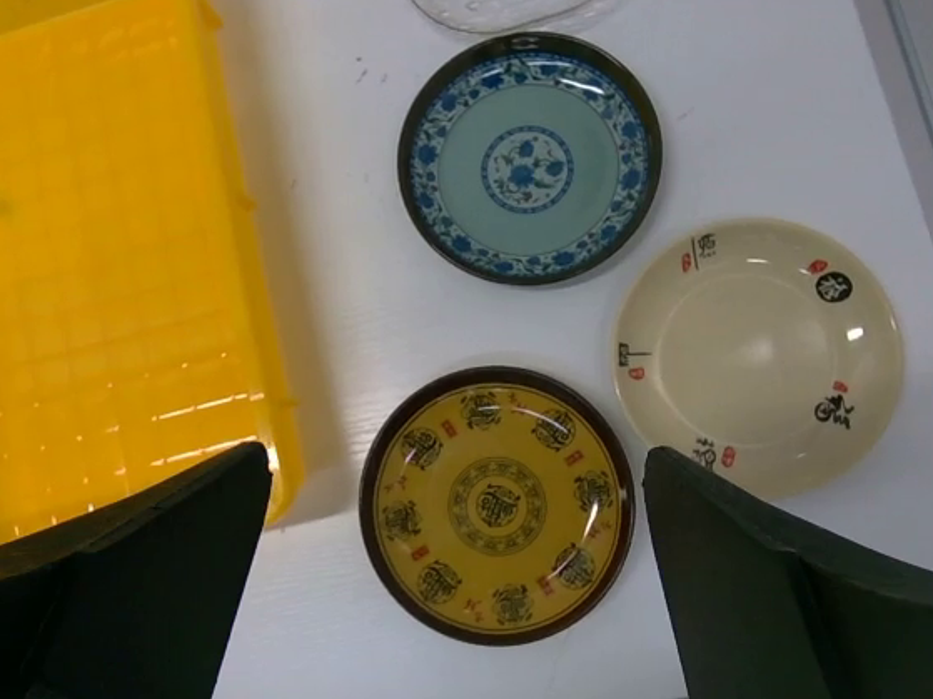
[request] Taking the yellow-patterned plate located at column 499, row 491 as reference, does the cream plate located at column 758, row 364 lie to the right or left of it in the picture?
[reply] right
[request] How far should the blue-patterned plate located at column 528, row 152 move left/right, up/down and forward/back, in the camera's frame, to reach where the yellow-patterned plate located at column 499, row 491 is? Give it in cm. Use signs: + is right and up and forward.
[reply] -2, -20, -2
[request] Compared with the yellow plastic bin located at column 105, row 344, is the yellow-patterned plate located at column 499, row 491 on the right or the left in the picture?
[reply] right
